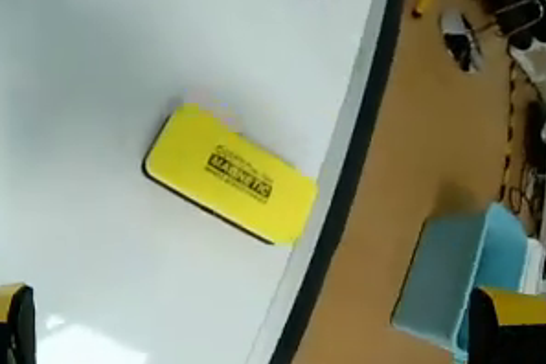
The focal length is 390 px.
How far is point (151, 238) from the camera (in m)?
0.230
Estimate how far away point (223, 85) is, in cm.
27.6
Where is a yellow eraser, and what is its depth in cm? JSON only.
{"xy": [199, 159], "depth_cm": 22.8}
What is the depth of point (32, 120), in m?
0.213
